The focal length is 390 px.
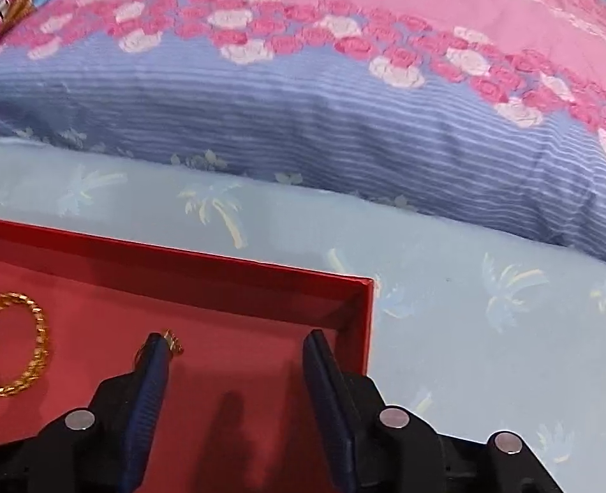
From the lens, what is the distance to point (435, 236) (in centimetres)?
21.8

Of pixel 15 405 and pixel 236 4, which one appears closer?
pixel 15 405

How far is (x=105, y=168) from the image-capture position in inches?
9.40

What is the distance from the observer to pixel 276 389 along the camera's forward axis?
168 mm

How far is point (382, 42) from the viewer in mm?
274

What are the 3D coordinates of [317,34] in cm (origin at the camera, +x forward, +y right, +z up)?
(27.5, 1.7, 16.2)

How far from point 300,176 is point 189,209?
0.285 ft

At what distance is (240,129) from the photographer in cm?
25.9

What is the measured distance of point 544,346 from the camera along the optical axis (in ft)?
0.598

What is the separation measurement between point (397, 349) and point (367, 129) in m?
0.134

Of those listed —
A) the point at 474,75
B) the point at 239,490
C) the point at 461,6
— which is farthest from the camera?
the point at 461,6

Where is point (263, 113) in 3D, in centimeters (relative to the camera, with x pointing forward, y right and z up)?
(24.8, -2.4, 8.6)

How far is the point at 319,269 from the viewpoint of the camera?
0.204m

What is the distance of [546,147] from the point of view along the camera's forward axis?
0.223m

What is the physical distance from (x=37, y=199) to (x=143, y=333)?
0.445 feet

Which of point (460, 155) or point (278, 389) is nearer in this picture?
point (278, 389)

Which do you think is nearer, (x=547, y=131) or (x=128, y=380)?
(x=128, y=380)

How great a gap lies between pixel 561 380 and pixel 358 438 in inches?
6.48

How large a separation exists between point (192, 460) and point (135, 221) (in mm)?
138

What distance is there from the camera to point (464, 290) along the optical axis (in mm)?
199

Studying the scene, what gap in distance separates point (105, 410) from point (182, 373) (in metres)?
0.095

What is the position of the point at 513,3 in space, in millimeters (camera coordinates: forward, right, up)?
(375, 279, 295)

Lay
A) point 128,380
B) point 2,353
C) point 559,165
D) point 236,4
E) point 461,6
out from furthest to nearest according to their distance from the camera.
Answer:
point 461,6 → point 236,4 → point 559,165 → point 2,353 → point 128,380
